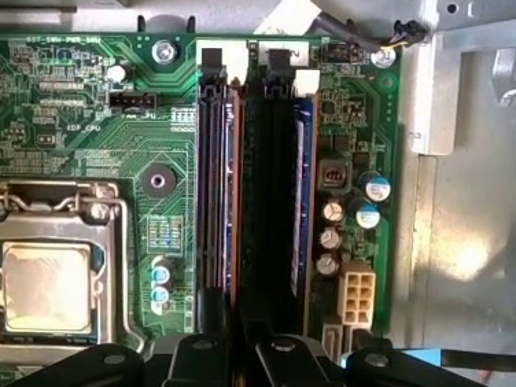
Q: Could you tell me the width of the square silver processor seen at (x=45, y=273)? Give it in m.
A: approx. 0.030 m
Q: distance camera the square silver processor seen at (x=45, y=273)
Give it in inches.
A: approx. 7.3 in
